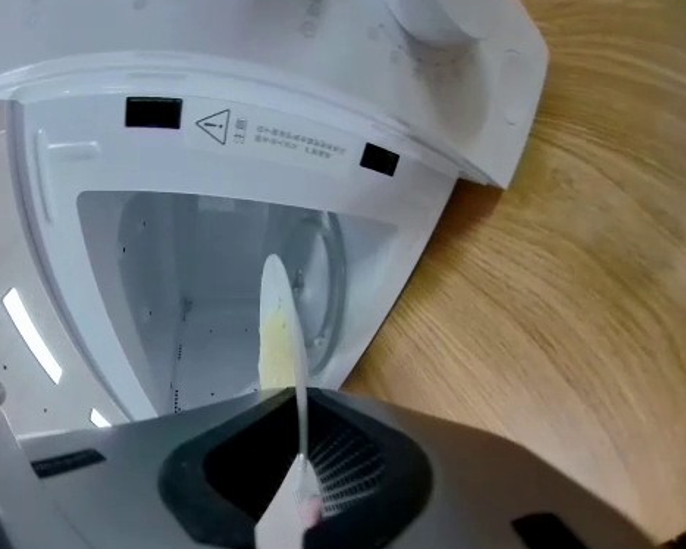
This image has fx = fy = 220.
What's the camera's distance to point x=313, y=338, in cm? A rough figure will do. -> Roughly 25 cm
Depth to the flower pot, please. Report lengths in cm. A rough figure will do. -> I can't find the flower pot in this picture.
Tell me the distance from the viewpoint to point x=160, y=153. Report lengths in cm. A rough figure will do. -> Roughly 6 cm
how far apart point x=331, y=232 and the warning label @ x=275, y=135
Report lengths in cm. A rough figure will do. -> Roughly 13 cm
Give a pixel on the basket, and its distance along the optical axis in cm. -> I can't find the basket in this picture.
